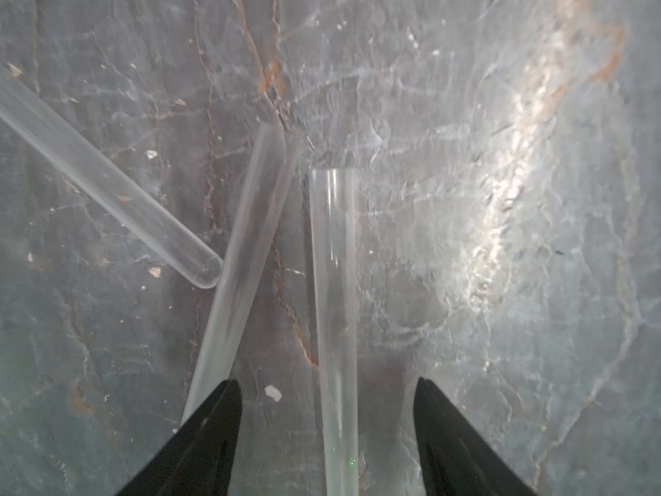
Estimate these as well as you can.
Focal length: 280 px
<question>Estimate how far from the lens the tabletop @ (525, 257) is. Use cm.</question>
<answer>Approx. 9.5 cm</answer>
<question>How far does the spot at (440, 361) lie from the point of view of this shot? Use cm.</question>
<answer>Approx. 10.9 cm</answer>
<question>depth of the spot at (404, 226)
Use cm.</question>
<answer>Approx. 9.9 cm</answer>
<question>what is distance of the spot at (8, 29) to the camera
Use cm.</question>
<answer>Approx. 10.6 cm</answer>
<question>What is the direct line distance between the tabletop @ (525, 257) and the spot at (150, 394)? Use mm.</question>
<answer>Approx. 173 mm</answer>
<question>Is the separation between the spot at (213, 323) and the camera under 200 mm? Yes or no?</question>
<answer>Yes</answer>
